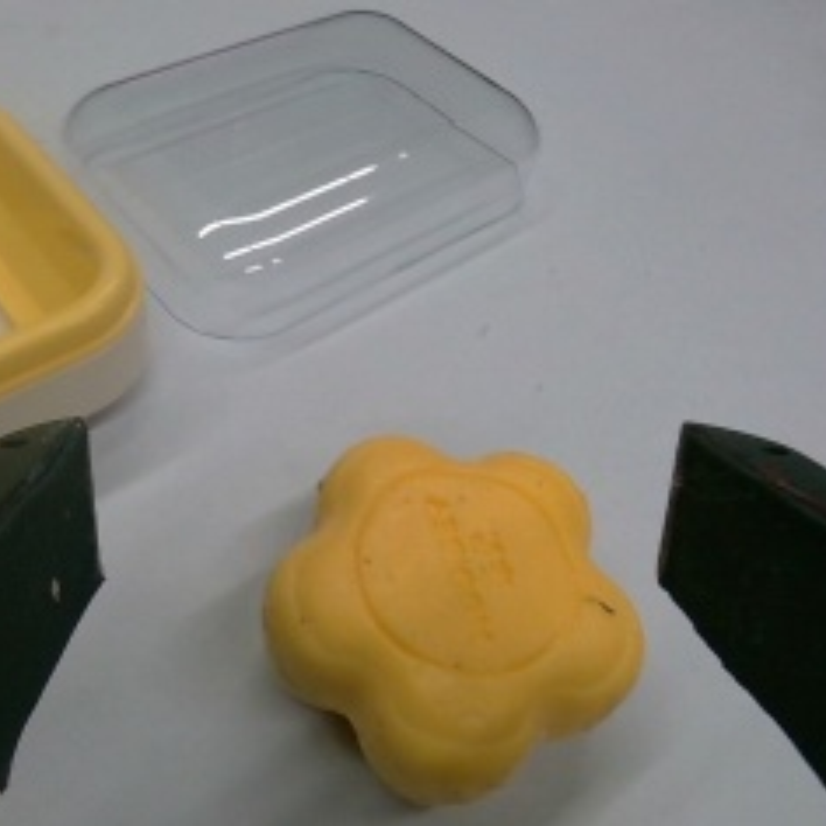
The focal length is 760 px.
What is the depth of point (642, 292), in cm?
22.2
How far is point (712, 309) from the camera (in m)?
0.220
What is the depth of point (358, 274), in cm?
21.7
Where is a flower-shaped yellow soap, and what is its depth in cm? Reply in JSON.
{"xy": [449, 624], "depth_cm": 12.1}
